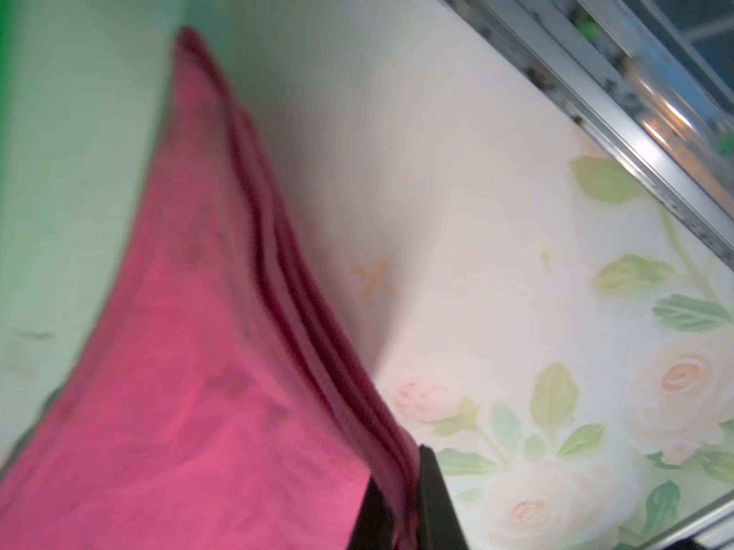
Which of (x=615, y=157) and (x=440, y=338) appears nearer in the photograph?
(x=615, y=157)

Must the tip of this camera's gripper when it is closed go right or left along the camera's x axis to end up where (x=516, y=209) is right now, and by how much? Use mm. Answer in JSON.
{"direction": "right", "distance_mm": 74}

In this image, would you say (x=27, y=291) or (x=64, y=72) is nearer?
(x=64, y=72)

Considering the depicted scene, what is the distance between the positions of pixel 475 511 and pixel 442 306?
187 mm

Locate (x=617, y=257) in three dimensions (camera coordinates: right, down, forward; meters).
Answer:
(0.145, -0.010, 0.166)

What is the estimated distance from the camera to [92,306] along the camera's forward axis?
0.222m

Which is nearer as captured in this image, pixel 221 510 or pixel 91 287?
pixel 91 287

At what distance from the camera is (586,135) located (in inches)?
5.87

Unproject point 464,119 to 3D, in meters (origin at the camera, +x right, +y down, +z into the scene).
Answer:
(0.050, -0.073, 0.154)

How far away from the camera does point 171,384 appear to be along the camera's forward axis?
0.221 m

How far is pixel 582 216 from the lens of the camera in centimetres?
16.1

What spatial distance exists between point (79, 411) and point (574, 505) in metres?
0.389

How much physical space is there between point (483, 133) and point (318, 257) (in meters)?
0.111

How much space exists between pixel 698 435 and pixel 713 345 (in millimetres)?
74

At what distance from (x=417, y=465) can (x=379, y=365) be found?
12.7 centimetres

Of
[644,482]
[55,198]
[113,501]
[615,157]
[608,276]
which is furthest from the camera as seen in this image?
[113,501]

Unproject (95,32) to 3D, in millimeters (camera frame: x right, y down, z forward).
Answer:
(-130, -109, 164)

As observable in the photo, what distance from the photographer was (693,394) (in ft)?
0.622

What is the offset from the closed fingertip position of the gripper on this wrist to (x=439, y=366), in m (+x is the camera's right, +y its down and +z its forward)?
(0.041, 0.006, 0.112)

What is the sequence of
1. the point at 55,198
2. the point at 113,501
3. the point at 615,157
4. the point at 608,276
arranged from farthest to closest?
the point at 113,501, the point at 55,198, the point at 608,276, the point at 615,157

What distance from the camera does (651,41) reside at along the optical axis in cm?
13.6

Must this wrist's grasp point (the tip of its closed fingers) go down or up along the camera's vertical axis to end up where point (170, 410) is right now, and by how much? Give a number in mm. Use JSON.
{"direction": "down", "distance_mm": 36}

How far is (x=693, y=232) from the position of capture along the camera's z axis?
157 millimetres

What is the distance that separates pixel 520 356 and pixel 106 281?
272mm

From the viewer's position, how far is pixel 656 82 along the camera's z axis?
0.140 m

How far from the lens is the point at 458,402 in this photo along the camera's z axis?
0.214 m

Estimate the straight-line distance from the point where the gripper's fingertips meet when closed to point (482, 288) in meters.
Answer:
0.117
